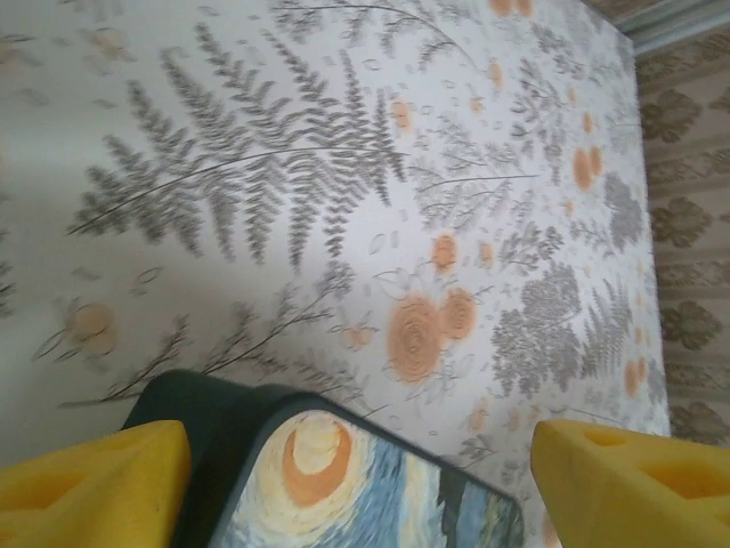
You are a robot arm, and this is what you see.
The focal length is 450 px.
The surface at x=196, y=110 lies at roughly 162 millimetres from the camera.
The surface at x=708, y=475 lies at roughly 65 millimetres from the camera.
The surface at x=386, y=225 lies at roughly 228 millimetres from the camera.
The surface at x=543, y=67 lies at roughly 371 millimetres from the camera.
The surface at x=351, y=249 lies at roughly 212 millimetres from the camera.
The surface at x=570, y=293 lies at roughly 384 millimetres from the camera.
